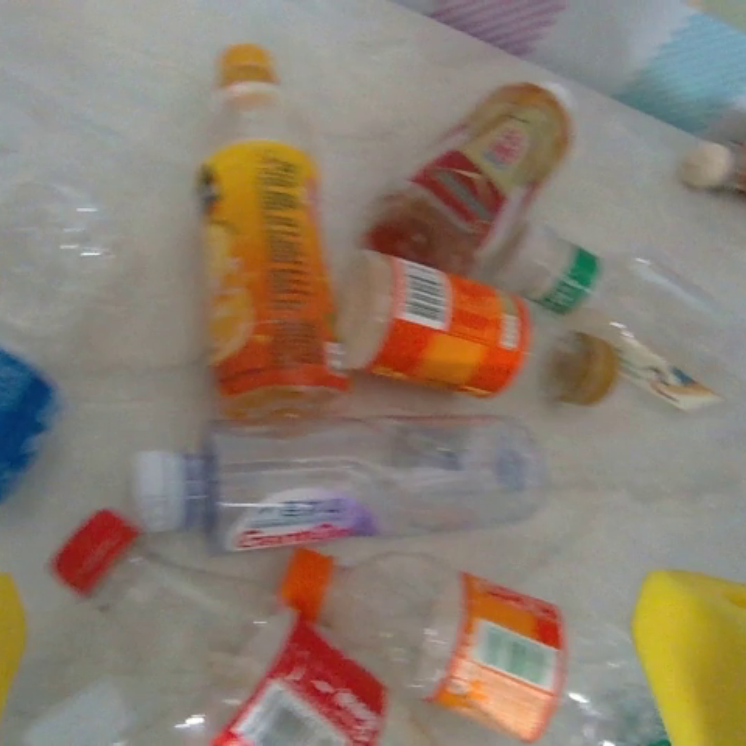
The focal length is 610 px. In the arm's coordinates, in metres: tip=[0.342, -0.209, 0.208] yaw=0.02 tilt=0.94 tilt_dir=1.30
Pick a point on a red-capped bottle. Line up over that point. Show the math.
Red-capped bottle: pixel (286, 690)
Where the gripper would land: (160, 637)
Gap right in the picture ≈ 0.034 m
Gap up in the picture ≈ -0.018 m
Picture right, in the arm's axes = (cos(yaw), sin(yaw)) = (cos(0.02), sin(0.02)) = (1.000, 0.020)
Picture up, in the arm's axes = (-sin(yaw), cos(yaw)) = (-0.020, 1.000)
Move = gap right × picture right + gap up × picture up = 0.034 × (1.000, 0.020) + (-0.018) × (-0.020, 1.000) = (0.034, -0.017) m
Goal = tip + move = (0.342, -0.209) + (0.034, -0.017) = (0.376, -0.226) m
Distance to move = √(0.034² + (-0.017)²) = 0.038 m
Lined up already (within 0.02 m)? 0.038 ≥ 0.02, so no
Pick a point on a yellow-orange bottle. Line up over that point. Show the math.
Yellow-orange bottle: pixel (266, 257)
Where the gripper would land: (160, 637)
Gap right in the picture ≈ 0.021 m
Gap up in the picture ≈ 0.150 m
Picture right, in the arm's axes = (cos(yaw), sin(yaw)) = (cos(0.02), sin(0.02)) = (1.000, 0.020)
Picture up, in the arm's axes = (-sin(yaw), cos(yaw)) = (-0.020, 1.000)
Move = gap right × picture right + gap up × picture up = 0.021 × (1.000, 0.020) + 0.150 × (-0.020, 1.000) = (0.018, 0.150) m
Goal = tip + move = (0.342, -0.209) + (0.018, 0.150) = (0.360, -0.059) m
Distance to move = √(0.018² + 0.150²) = 0.151 m
Lined up already (within 0.02 m)? 0.151 ≥ 0.02, so no
